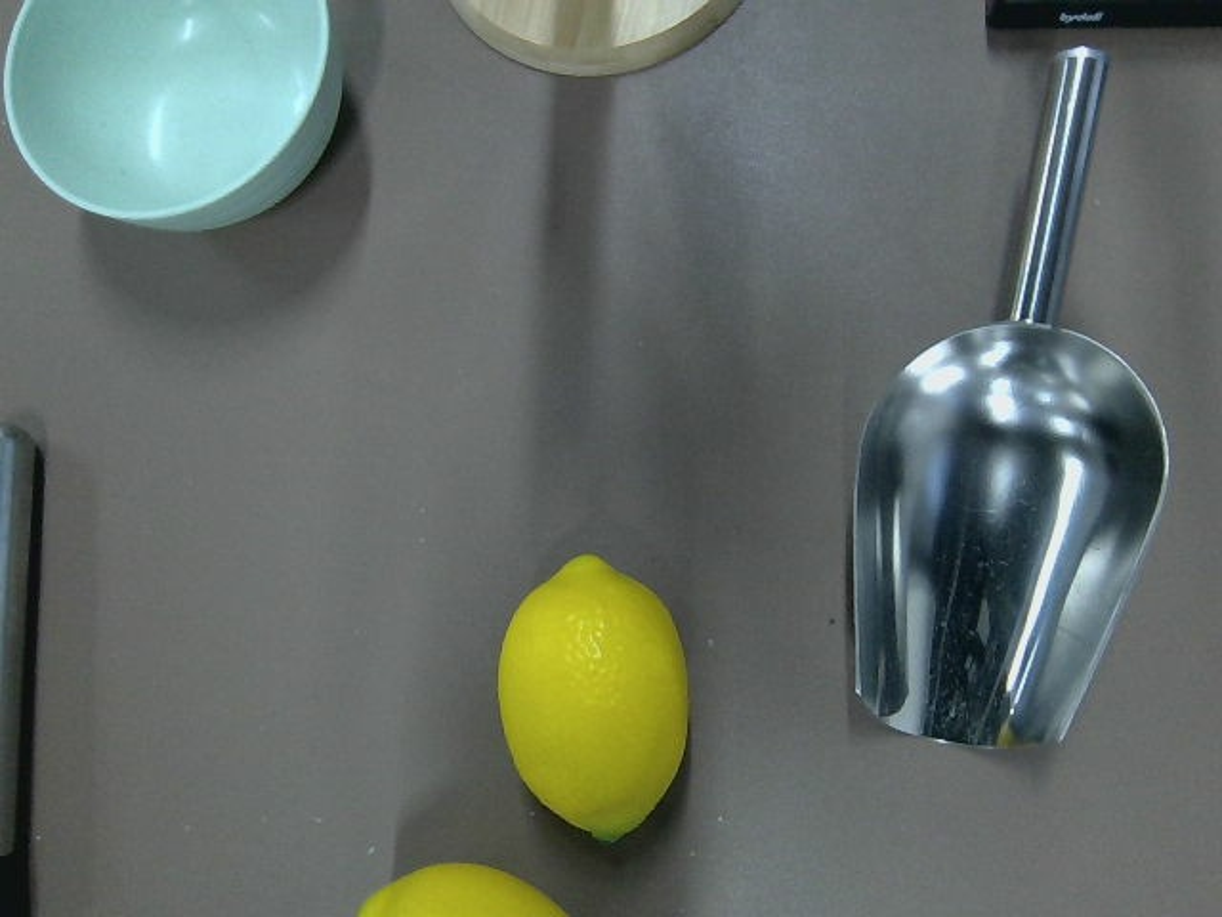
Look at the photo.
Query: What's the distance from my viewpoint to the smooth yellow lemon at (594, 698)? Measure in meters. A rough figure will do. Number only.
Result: 0.27
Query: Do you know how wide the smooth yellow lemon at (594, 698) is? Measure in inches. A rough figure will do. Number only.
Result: 3
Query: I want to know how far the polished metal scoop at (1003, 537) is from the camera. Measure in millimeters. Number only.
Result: 303
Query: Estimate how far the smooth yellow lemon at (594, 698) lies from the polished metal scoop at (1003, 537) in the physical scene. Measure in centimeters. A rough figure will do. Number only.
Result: 15
